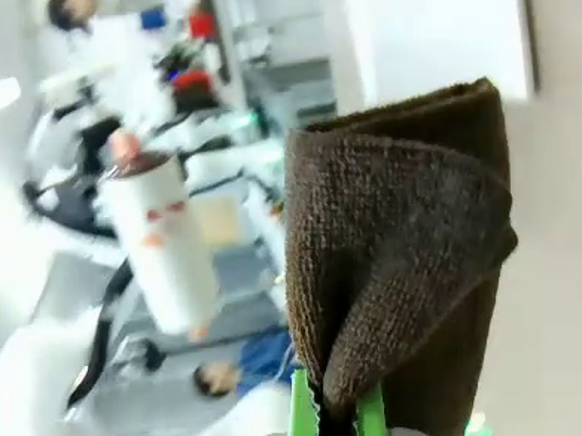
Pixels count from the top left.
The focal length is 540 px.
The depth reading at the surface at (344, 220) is 5.0 in.
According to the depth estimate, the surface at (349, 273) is 5.1 in from the camera.
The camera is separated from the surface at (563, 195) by 12.6 in.
